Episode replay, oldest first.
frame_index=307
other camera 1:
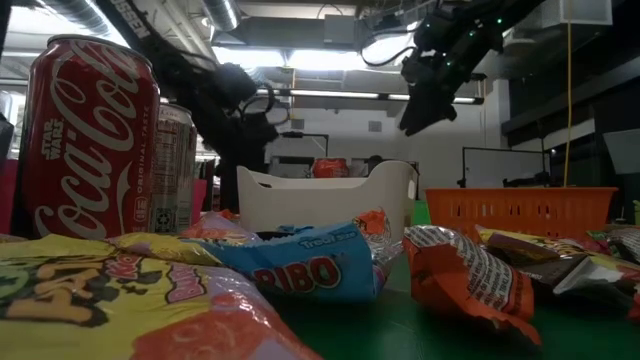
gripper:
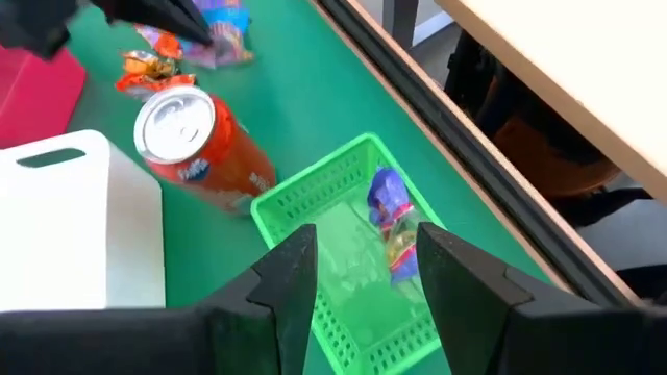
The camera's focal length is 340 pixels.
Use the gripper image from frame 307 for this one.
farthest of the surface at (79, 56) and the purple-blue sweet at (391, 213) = the surface at (79, 56)
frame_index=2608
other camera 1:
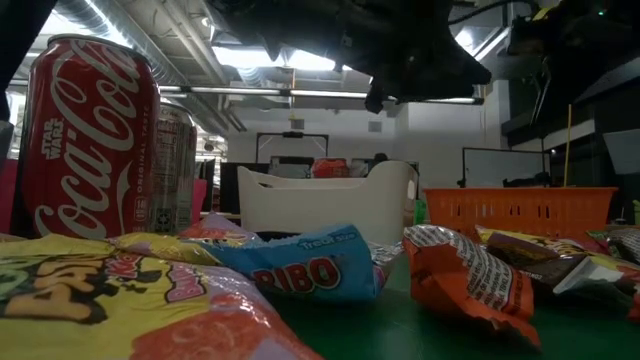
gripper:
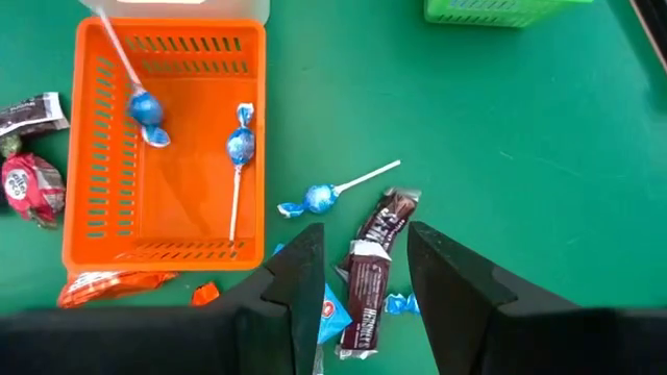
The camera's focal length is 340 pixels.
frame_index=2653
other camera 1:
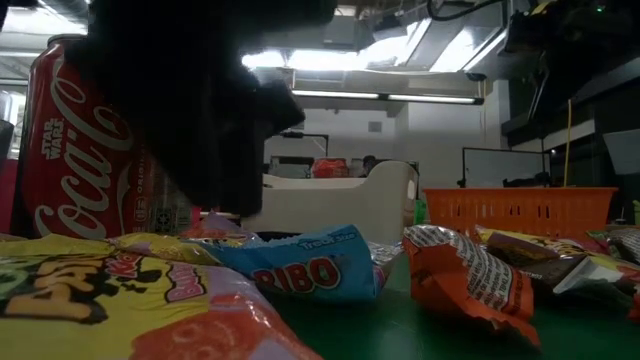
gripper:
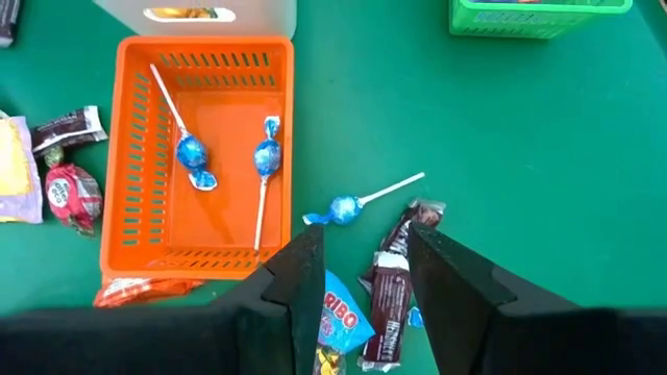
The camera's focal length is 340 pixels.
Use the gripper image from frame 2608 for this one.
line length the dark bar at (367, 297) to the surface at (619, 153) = 23.9 cm
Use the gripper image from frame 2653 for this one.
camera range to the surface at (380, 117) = 26.9 cm
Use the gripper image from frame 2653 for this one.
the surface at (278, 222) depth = 25.5 cm
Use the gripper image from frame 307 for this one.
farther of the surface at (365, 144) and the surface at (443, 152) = the surface at (443, 152)
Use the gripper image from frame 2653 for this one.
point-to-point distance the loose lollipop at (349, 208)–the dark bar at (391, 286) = 6.1 cm
